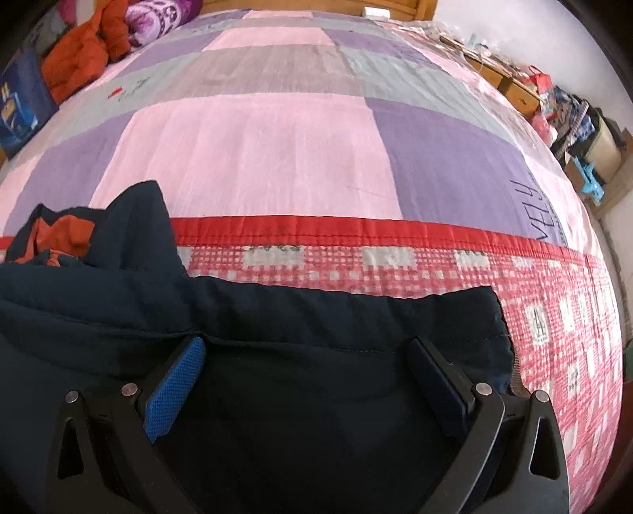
**Question:** hey which is further back, the spot at pixel (465, 109) or the spot at pixel (165, 295)
a) the spot at pixel (465, 109) b) the spot at pixel (165, 295)
**Answer:** a

**Question:** Please report the distance between the lens and the spot at pixel (381, 81).
a) 807 millimeters b) 479 millimeters c) 285 millimeters
**Answer:** c

**Question:** How far back from the lens is the spot at pixel (393, 432)?
a) 96 millimeters b) 50 millimeters c) 26 millimeters d) 13 millimeters
**Answer:** a

**Question:** Would you say the spot at pixel (415, 90) sits under 190 millimeters away from the camera?
a) No b) Yes
**Answer:** a

**Question:** Depth estimate for the spot at pixel (282, 417), please.
a) 99 millimeters b) 54 millimeters
**Answer:** a

**Question:** I'd like the distance from the camera to the spot at pixel (275, 160).
a) 87 millimeters b) 40 millimeters c) 187 millimeters d) 19 millimeters
**Answer:** c

